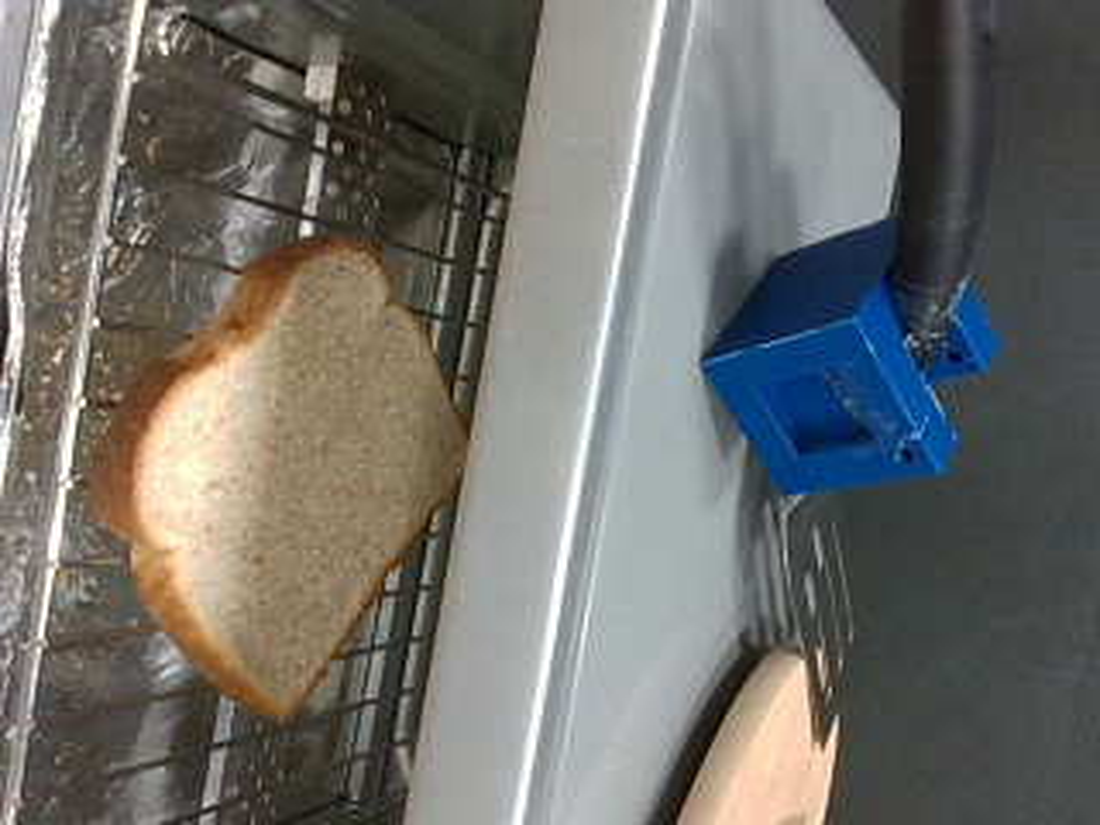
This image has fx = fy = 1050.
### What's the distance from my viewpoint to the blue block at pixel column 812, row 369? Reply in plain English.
It's 219 mm away.

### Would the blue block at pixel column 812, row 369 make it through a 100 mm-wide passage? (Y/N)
Y

